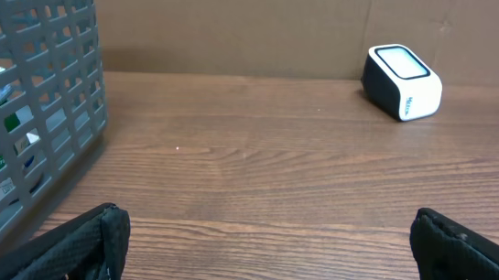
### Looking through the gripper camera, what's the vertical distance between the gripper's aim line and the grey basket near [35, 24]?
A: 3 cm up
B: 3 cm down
A

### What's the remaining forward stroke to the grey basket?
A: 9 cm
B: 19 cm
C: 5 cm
B

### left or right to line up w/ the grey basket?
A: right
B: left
B

